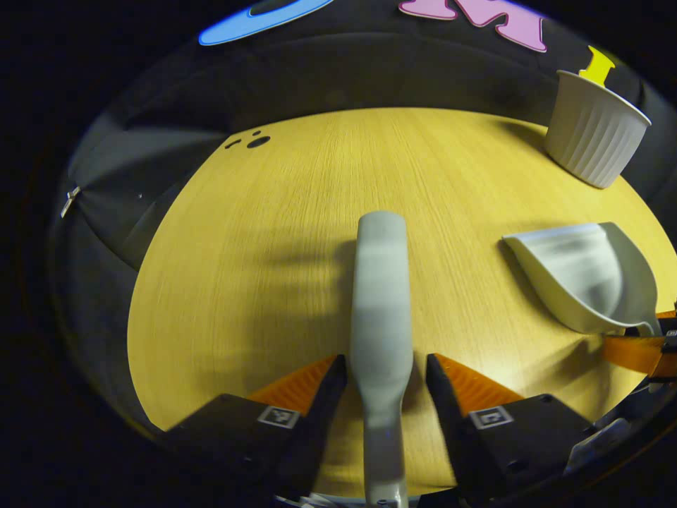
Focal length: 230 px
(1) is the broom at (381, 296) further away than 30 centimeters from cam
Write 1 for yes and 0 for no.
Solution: 0
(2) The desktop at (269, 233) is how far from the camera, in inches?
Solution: 10.3 inches.
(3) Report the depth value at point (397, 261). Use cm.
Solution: 13.4 centimeters.
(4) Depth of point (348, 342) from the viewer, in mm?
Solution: 174 millimeters.
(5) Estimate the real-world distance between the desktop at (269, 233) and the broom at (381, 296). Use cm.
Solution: 18.4 centimeters.
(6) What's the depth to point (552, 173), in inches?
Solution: 9.5 inches.
